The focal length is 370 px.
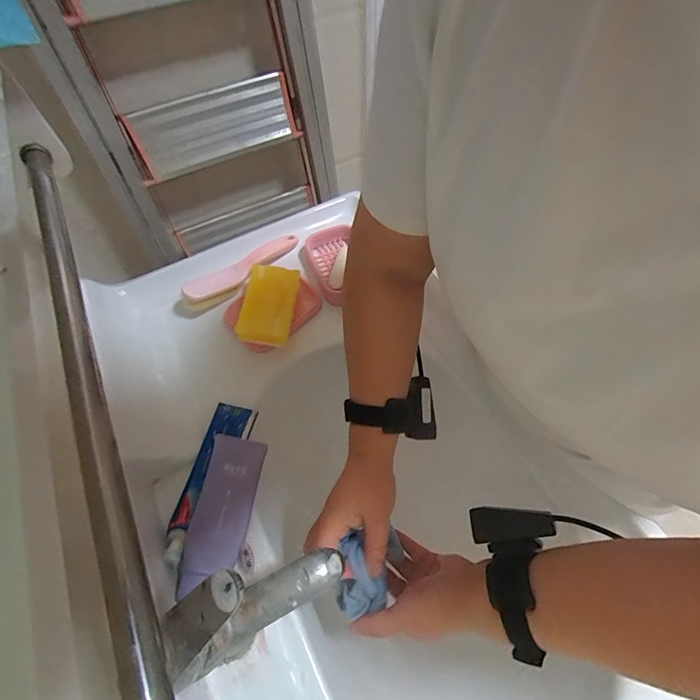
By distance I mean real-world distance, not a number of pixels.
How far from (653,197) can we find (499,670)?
488 millimetres

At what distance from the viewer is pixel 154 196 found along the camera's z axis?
2.463 ft

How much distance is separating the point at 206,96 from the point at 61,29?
211mm

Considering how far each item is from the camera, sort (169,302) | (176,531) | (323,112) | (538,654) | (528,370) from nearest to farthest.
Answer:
1. (528,370)
2. (538,654)
3. (176,531)
4. (169,302)
5. (323,112)

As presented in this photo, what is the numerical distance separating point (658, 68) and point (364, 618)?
1.394 ft

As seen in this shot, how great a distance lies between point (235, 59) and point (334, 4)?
205mm

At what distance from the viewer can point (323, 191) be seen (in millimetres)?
913

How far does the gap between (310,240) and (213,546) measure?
438 mm

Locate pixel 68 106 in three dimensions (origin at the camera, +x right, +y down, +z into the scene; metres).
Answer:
(-0.538, -0.465, 0.708)

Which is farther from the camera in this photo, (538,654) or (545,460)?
(545,460)

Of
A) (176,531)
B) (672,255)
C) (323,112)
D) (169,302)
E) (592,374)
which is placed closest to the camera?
(672,255)

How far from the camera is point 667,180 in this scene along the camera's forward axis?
5.81 inches

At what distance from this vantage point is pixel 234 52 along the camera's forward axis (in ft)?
2.292

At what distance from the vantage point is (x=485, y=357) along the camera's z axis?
274 mm

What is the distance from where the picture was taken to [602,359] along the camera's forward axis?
0.199 metres

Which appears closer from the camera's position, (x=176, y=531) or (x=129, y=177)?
(x=176, y=531)

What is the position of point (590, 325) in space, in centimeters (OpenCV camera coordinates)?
(12.9, -1.3, 19.9)

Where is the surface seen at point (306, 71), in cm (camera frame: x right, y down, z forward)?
(-8.3, -52.4, 69.8)

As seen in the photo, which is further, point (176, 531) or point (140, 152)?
point (140, 152)

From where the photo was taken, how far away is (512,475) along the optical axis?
1.374ft

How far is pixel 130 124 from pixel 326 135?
383 millimetres

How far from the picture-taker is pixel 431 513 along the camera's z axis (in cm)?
42.4

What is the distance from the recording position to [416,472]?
0.442 meters
